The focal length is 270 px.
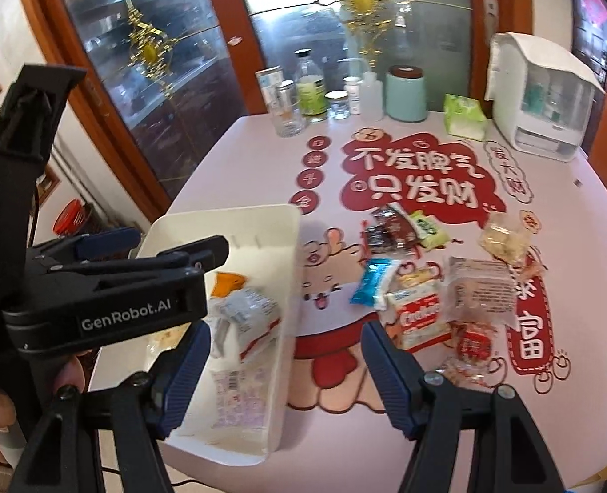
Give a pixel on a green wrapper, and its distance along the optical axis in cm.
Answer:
(428, 228), 37.3 cm

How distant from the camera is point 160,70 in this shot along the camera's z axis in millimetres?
682

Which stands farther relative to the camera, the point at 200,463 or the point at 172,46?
the point at 172,46

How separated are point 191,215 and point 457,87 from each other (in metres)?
0.749

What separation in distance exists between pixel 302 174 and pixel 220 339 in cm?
34.5

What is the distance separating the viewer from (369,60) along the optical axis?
57.7 cm

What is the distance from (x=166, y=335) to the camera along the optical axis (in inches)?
12.58

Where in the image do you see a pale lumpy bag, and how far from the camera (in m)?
(501, 235), 0.325 m

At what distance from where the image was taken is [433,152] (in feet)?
1.661

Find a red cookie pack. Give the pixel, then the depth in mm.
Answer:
[417,320], 290 mm

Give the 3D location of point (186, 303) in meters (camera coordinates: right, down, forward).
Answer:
(-0.043, 0.021, 0.093)

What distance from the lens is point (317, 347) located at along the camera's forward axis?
31.3cm

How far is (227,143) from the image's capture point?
0.666 metres

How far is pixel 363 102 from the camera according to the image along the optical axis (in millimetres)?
599

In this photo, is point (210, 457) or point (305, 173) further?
point (305, 173)

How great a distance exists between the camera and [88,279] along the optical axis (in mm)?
72

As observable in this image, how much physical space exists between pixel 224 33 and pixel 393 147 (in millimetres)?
540

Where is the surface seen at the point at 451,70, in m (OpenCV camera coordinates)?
(0.410, -0.475, 0.542)

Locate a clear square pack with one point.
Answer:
(481,292)

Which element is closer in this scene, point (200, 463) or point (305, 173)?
point (200, 463)

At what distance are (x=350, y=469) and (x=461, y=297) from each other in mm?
230
